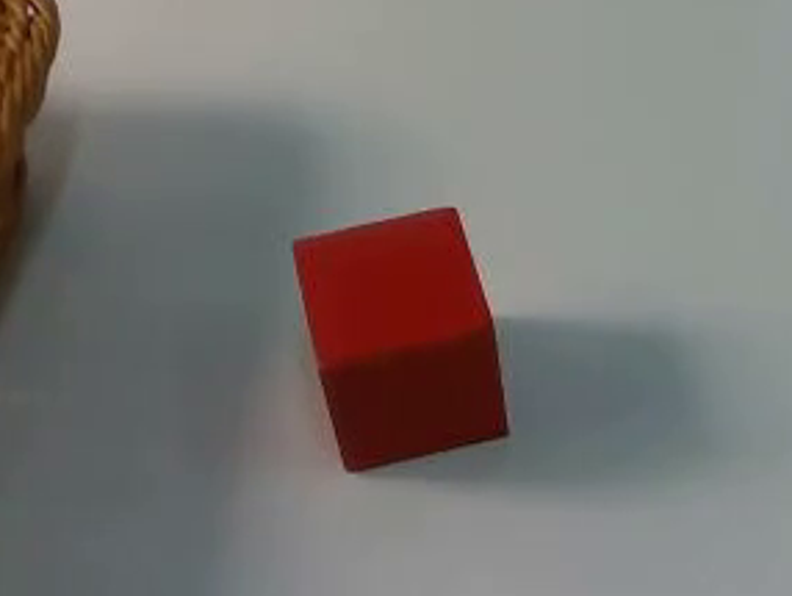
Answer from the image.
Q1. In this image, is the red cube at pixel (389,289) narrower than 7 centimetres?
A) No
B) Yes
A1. B

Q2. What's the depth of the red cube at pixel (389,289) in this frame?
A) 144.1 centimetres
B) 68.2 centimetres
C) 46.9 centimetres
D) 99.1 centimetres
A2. C

